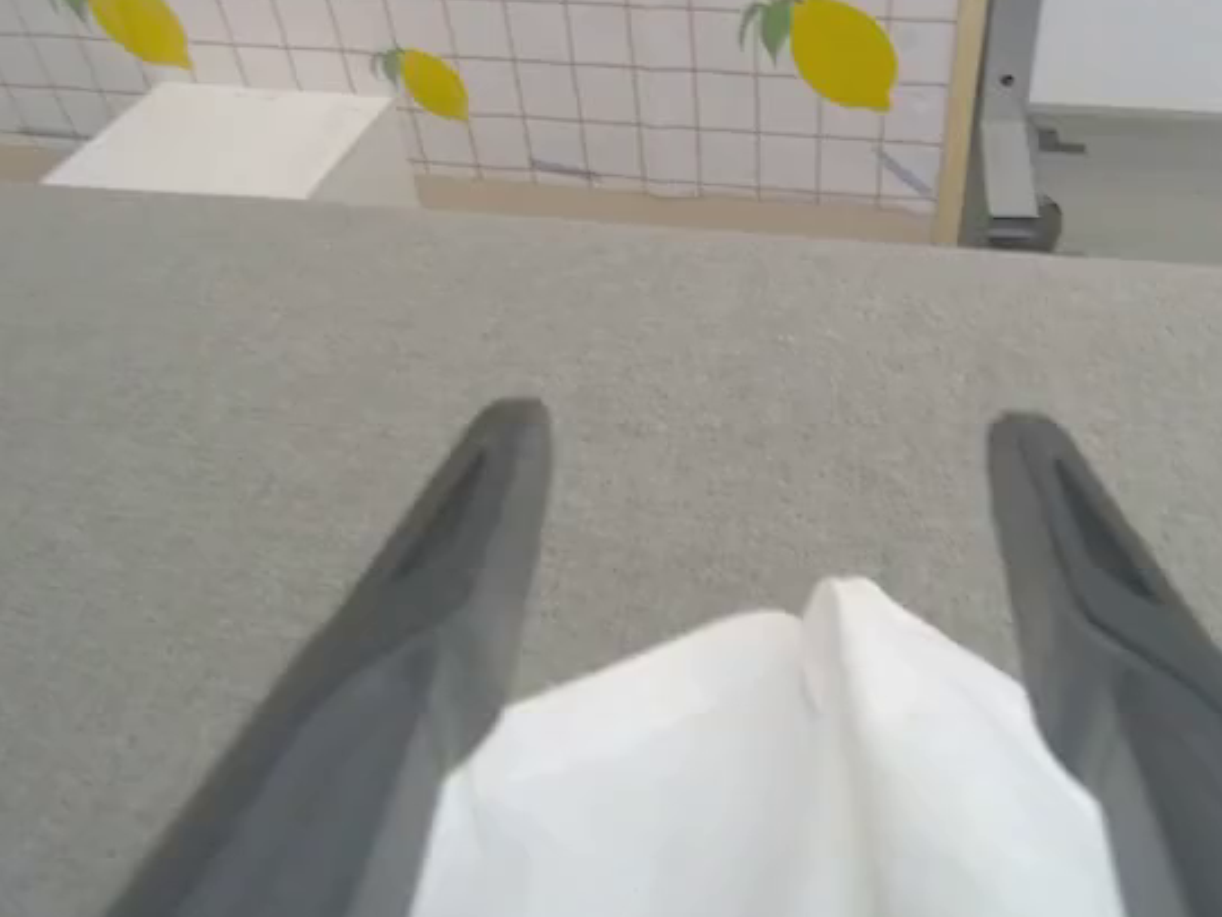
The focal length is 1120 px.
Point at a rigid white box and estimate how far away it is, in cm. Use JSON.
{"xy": [227, 141], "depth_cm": 89.3}
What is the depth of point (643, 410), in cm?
30.4
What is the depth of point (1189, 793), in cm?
7.0
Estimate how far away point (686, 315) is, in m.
0.342
